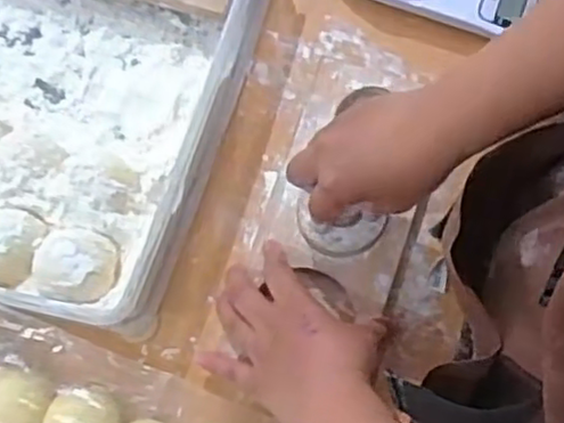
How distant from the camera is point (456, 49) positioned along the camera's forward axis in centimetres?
61.1

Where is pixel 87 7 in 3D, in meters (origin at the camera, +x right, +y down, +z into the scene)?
(-0.154, -0.165, 0.643)

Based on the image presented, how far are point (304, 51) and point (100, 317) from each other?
0.263 meters

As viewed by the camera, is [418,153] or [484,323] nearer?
[484,323]

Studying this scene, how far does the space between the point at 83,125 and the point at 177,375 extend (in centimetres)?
21.1

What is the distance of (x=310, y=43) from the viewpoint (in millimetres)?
626

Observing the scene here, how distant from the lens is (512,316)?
0.378 metres

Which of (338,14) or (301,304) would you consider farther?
(338,14)

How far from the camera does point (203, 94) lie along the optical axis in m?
0.587

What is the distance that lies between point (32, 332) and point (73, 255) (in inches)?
2.54

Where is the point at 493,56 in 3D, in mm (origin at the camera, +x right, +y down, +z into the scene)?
(123, -91, 423)

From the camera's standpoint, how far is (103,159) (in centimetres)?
57.7

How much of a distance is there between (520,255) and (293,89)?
0.289 meters

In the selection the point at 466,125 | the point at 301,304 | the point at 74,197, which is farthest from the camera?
the point at 74,197

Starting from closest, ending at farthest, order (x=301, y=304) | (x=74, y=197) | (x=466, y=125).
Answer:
(x=466, y=125), (x=301, y=304), (x=74, y=197)

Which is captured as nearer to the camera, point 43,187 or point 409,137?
point 409,137

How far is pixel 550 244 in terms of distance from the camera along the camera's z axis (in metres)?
0.367

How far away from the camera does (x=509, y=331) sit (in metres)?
0.375

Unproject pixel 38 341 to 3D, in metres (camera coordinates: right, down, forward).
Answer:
(-0.169, 0.092, 0.565)

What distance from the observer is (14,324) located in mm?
572

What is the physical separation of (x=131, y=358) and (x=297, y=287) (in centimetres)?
14.1

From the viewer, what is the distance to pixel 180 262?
0.590m

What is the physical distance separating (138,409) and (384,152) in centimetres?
25.5
